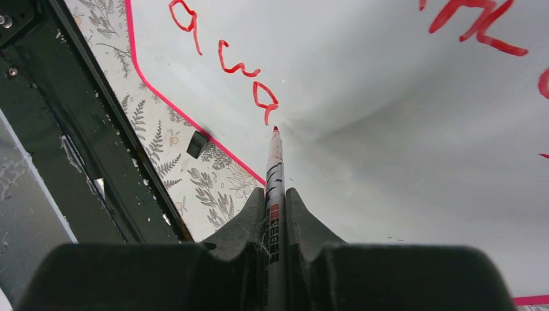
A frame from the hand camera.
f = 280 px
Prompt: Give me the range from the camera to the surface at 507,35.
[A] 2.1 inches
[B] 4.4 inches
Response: B

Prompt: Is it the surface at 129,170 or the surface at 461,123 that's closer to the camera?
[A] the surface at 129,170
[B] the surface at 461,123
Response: B

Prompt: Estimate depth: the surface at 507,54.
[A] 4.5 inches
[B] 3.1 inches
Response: A

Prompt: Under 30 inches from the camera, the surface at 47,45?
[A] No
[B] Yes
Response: B

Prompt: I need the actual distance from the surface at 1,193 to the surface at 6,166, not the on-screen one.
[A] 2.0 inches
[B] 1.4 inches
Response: B

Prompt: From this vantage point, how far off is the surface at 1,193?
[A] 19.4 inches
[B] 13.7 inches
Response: B

